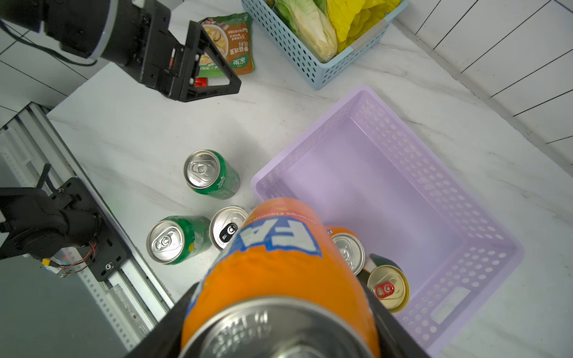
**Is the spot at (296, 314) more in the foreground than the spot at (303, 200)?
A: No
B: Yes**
B

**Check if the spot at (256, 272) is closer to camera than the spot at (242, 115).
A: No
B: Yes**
B

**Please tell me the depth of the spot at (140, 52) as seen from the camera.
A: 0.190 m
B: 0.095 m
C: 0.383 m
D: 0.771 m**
A

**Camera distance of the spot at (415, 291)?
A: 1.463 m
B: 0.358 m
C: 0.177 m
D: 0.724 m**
B

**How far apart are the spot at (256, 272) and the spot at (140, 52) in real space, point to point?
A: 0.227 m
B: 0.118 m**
A

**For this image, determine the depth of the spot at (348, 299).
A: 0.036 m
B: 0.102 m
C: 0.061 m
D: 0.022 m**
C

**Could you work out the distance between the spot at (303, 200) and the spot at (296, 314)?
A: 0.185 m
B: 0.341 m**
B

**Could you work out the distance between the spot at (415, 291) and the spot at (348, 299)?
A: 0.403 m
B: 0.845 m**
A

